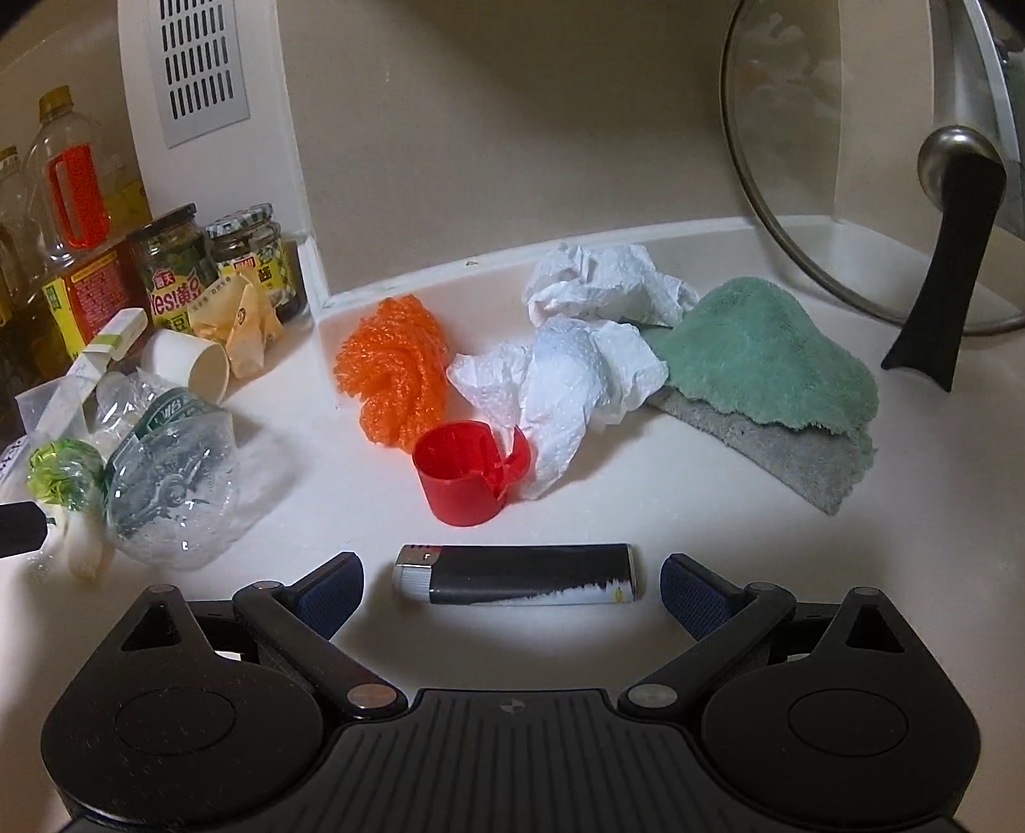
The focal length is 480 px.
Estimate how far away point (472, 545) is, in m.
0.164
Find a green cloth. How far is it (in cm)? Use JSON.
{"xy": [763, 353], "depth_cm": 18.0}
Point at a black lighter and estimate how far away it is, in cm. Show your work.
Location: (519, 574)
Opposite edges: (393, 576), (636, 574)
Apparent size = √((636 - 393)² + (576 - 574)²) = 243 px
True size ≈ 8.1 cm
Depth = focal length × true size / apparent size = 480 × 8.1 / 243 = 16.0 cm
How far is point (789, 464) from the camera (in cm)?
17.4
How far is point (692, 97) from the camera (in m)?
0.236
